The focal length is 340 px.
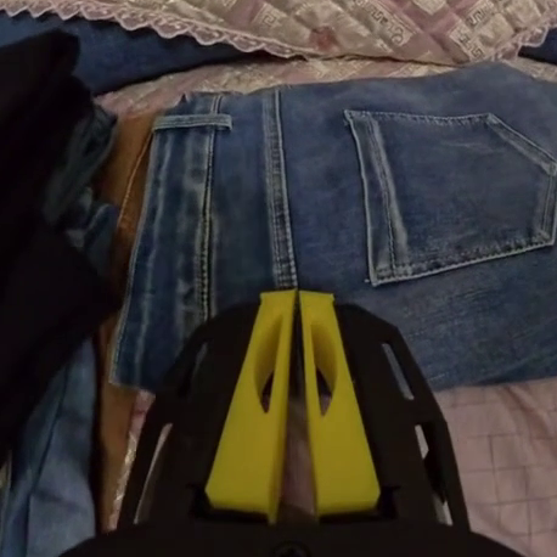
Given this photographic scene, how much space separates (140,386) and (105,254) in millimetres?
142

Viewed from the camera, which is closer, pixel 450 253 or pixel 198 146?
pixel 450 253

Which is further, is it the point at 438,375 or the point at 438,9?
the point at 438,9

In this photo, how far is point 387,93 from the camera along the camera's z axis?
0.380 metres

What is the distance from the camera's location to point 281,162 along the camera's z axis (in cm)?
33.6

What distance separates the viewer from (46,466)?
0.212 m

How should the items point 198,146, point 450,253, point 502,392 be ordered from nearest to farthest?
point 502,392 < point 450,253 < point 198,146

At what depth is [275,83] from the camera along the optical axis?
18.32 inches

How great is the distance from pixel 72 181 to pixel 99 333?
5.69 inches

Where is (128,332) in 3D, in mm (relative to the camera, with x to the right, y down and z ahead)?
(-133, 47, 286)

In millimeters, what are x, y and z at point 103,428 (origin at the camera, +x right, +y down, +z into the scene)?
(-155, 130, 262)

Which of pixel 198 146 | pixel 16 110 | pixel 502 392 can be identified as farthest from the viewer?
pixel 198 146

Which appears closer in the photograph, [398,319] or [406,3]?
[398,319]

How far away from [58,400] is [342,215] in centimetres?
29.5

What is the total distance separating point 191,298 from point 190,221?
0.250ft

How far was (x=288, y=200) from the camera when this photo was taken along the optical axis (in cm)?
31.9

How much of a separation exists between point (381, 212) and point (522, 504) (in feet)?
0.889

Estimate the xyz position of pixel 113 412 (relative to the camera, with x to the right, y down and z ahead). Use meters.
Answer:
(-0.146, 0.116, 0.268)

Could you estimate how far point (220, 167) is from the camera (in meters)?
0.336

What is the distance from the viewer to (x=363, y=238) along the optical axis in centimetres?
29.3

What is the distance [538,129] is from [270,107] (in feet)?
1.091

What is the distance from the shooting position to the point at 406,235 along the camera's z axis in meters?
0.288

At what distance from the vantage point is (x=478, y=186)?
0.300m
